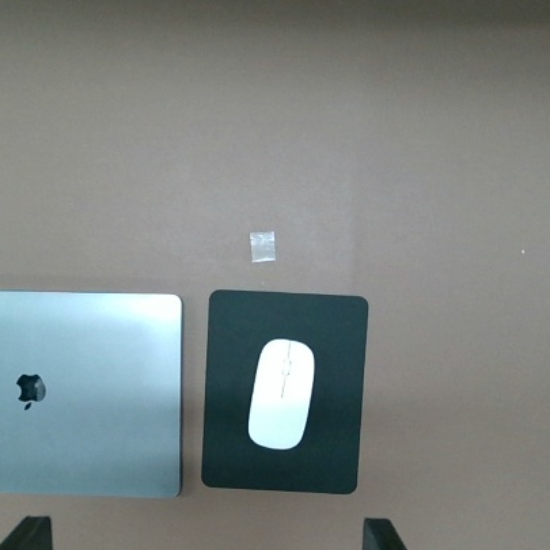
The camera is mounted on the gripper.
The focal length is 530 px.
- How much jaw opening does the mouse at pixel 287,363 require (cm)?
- 6.0 cm
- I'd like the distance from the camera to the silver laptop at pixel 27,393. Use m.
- 0.543 m
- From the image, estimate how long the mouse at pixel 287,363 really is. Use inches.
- 4.5 in
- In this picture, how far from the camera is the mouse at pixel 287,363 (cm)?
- 54.1 cm
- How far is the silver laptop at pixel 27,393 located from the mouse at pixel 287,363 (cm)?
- 27.0 cm
